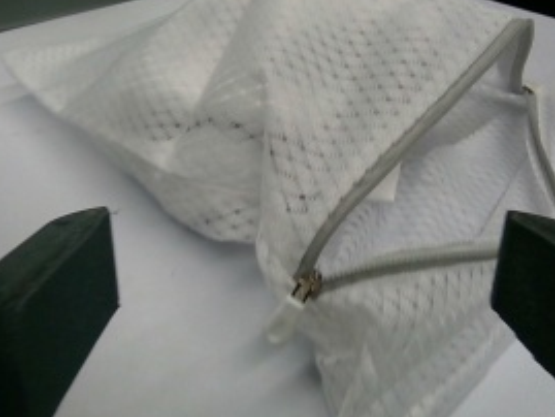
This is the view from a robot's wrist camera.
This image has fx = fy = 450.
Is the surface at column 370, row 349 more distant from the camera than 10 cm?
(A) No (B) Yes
B
